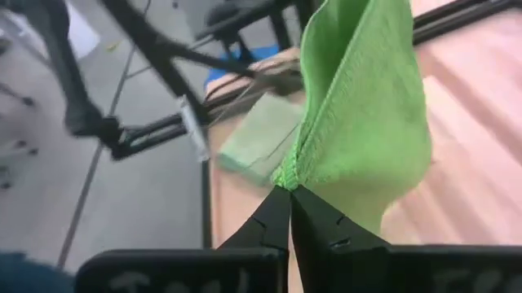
Report the distance the green towel @ (258, 145) lies ahead of the fingertips along the gripper's heading. I need it in centimeters. A rough figure will do. Return JSON.
=> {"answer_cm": 39}
Tell me the sideways distance I'd have to cover to line up with the green towel @ (258, 145). I need it in centimeters. A rough figure will do. Return JSON. Count right as positive.
=> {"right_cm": -2}
